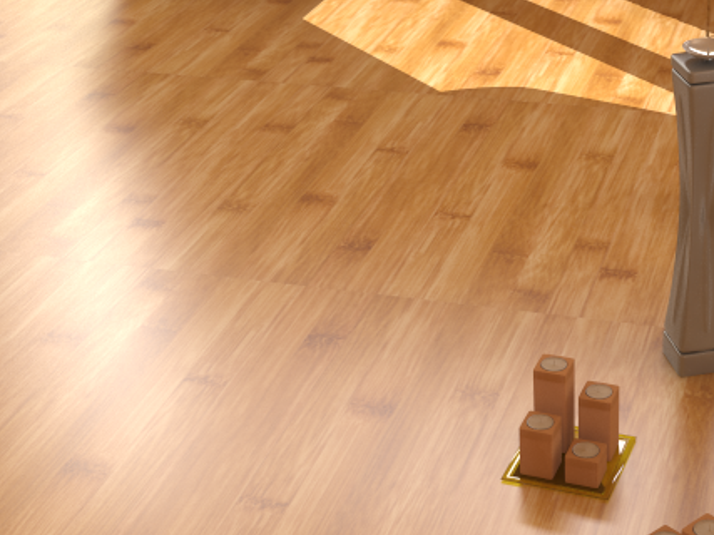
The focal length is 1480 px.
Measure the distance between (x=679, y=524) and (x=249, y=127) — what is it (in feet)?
4.80

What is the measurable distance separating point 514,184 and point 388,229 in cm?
28

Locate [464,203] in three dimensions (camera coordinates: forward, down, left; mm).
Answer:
(2616, -114, -190)

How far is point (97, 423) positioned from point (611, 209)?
3.21 ft

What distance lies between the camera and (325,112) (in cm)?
303

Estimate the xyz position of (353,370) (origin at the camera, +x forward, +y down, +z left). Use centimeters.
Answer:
(215, 15, 0)

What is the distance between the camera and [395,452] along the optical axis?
1.97 meters

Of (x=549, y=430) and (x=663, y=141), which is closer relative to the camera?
(x=549, y=430)

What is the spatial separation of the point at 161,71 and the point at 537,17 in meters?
0.89

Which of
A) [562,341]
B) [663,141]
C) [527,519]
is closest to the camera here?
[527,519]

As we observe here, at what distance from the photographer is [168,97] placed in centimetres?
316

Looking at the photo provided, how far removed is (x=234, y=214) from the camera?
263 centimetres

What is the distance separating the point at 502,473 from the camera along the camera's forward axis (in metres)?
1.91

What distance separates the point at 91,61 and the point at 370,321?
1391 millimetres

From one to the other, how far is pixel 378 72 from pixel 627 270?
1.03 meters

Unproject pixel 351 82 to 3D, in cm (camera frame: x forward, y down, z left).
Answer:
(317, -40, 1)

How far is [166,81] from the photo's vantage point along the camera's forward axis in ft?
10.6

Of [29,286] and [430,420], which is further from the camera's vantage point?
[29,286]

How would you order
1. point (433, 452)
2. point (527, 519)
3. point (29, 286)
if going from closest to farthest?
point (527, 519)
point (433, 452)
point (29, 286)

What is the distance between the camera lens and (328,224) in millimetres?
2574

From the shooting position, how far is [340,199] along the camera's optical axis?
8.72 feet

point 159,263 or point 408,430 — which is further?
point 159,263

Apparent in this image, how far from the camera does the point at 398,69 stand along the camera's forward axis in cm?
323
